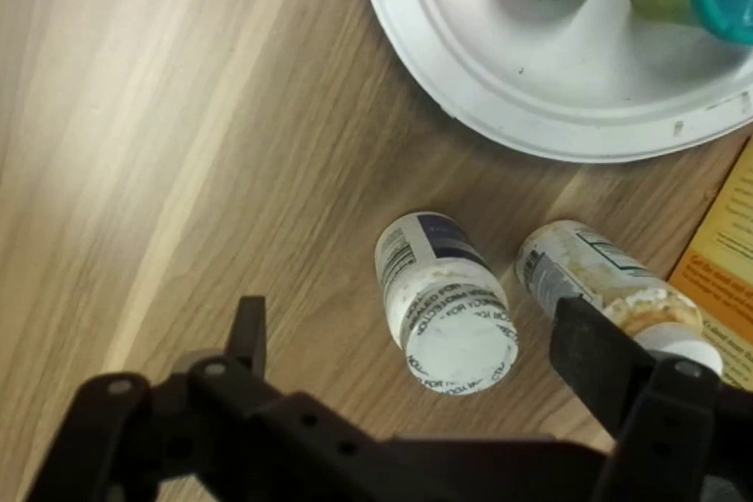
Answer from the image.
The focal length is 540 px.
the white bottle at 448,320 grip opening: 0.043 m.
